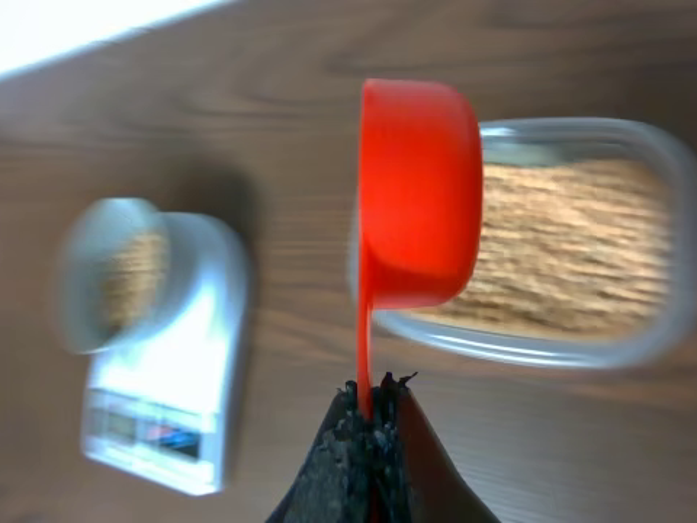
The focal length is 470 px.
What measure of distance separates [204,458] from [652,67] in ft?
1.342

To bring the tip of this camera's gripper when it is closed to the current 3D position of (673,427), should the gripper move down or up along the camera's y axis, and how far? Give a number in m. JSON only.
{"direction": "down", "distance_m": 0.052}

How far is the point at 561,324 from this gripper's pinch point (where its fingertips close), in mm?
168

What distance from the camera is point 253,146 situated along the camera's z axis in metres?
0.431

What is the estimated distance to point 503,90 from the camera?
0.323 m

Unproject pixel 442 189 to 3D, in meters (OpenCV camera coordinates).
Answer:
(0.021, -0.016, 0.105)

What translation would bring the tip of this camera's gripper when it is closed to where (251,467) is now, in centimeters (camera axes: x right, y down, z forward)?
(-7.6, 12.3, 26.8)

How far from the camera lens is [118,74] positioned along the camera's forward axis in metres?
0.568

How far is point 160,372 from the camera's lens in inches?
15.58

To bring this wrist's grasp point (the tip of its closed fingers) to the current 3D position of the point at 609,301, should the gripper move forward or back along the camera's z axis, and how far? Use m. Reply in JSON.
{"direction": "forward", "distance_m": 0.123}

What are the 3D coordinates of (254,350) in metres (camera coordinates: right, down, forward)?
(-0.075, 0.072, 0.383)

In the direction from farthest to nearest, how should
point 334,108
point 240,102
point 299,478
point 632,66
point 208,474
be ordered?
1. point 240,102
2. point 334,108
3. point 208,474
4. point 632,66
5. point 299,478

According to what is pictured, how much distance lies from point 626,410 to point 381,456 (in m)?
0.237

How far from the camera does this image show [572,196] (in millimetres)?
236

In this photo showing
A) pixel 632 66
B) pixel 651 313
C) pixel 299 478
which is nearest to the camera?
pixel 299 478

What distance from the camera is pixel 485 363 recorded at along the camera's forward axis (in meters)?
0.293

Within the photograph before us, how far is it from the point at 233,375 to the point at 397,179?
311 mm

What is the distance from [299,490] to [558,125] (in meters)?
0.222

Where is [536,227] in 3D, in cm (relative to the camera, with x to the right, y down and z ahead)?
(9.9, -1.8, 24.4)

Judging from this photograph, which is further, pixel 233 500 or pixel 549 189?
pixel 233 500

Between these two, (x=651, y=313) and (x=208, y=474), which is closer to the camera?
(x=651, y=313)

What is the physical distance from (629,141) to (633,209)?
0.105ft

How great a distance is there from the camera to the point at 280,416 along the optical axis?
14.10 inches

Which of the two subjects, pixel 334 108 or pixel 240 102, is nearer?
pixel 334 108

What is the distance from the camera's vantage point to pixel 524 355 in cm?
21.6

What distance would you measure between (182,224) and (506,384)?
27.4cm

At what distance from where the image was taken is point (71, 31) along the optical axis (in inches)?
22.99
